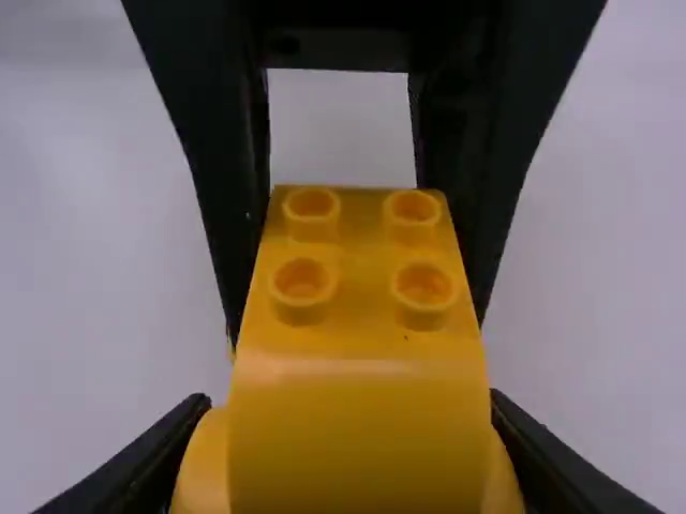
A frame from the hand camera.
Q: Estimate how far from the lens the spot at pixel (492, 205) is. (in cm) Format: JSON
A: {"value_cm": 7.5}
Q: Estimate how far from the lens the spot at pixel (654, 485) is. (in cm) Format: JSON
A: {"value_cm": 9.9}
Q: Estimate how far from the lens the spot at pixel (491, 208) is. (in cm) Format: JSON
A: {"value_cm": 7.5}
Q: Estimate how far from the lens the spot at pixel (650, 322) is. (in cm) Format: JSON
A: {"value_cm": 13.2}
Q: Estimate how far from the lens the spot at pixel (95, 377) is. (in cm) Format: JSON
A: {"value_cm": 11.5}
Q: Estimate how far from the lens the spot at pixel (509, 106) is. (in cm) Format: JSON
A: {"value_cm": 6.9}
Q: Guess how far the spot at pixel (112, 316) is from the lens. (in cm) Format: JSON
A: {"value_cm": 12.9}
